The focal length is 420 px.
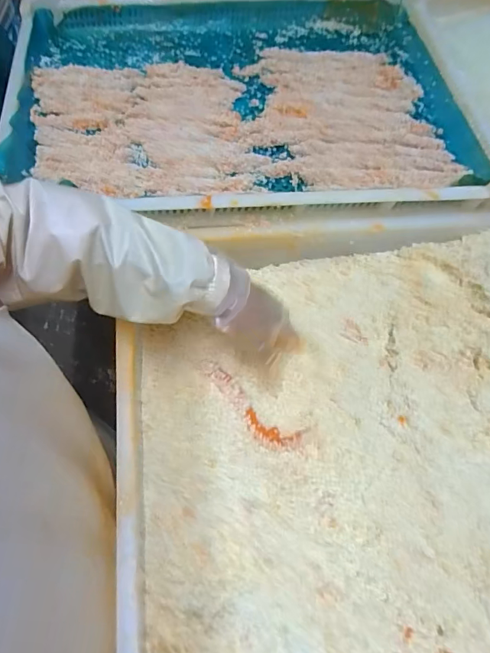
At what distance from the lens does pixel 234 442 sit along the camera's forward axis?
1.532 feet

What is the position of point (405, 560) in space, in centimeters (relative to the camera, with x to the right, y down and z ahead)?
(12.7, 19.2, 44.6)

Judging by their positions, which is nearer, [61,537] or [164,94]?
[61,537]

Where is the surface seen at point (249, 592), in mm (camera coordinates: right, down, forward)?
(-7, 212, 405)

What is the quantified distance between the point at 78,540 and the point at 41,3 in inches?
26.85

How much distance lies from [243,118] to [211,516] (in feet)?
1.53

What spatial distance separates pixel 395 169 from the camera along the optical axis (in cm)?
53.2

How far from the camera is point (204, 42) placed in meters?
0.59

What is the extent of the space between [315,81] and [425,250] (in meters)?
0.28

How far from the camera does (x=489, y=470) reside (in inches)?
18.34

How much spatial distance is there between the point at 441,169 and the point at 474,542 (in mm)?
391

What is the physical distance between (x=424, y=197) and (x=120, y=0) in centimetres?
52.0

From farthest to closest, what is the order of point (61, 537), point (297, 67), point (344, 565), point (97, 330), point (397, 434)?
point (97, 330) → point (297, 67) → point (397, 434) → point (344, 565) → point (61, 537)

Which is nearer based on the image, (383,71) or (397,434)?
(397,434)

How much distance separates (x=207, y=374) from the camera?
0.48 meters

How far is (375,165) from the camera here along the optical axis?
20.82 inches

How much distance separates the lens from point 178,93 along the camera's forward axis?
526 millimetres

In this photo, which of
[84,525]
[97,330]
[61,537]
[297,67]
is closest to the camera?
[61,537]

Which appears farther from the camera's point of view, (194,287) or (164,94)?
(164,94)

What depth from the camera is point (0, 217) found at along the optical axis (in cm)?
28.8

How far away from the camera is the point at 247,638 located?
0.38 metres

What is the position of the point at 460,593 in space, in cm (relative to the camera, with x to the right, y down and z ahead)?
(16.2, 20.5, 42.9)

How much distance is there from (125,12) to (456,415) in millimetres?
688
